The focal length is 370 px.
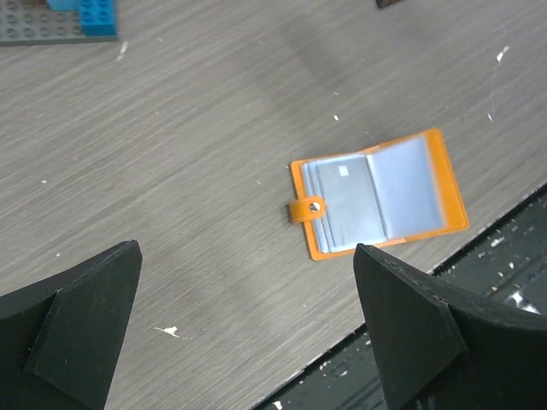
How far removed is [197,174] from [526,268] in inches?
14.36

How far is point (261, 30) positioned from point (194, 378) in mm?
370

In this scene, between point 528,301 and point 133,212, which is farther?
point 528,301

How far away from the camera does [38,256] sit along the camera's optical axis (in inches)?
12.98

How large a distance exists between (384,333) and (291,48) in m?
0.368

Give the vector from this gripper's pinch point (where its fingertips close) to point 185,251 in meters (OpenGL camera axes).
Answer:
(-0.074, -0.026, -0.204)

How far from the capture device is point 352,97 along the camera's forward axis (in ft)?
1.367

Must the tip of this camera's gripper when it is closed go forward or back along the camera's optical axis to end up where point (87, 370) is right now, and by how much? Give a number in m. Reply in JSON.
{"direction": "back", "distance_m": 0.049}

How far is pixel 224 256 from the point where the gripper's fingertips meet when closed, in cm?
21.5

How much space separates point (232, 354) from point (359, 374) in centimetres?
12.3

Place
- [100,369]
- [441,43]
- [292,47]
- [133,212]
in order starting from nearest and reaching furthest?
[100,369], [133,212], [292,47], [441,43]

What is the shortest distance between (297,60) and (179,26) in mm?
135

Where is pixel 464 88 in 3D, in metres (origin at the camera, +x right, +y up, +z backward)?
(0.223, 0.137, -0.444)

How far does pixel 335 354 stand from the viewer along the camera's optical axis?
35.9 cm

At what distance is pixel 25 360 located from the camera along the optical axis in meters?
0.072

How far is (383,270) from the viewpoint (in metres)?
0.121

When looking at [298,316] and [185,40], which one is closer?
[298,316]

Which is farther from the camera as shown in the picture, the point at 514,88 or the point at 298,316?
the point at 514,88

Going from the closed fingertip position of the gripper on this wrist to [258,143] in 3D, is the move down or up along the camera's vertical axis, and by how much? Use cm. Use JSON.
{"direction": "up", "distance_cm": 8.3}

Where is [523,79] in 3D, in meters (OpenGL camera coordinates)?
(0.302, 0.151, -0.460)

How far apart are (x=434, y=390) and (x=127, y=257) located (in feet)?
0.341

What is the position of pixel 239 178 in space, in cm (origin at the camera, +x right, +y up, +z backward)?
(-3.5, 2.7, -37.6)

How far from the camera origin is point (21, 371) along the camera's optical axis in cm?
7.1

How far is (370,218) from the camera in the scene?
37.6 cm

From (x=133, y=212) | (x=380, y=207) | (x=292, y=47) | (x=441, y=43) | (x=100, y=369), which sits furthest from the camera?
(x=441, y=43)

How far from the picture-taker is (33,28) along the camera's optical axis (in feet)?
1.190

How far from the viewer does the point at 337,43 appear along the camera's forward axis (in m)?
0.428
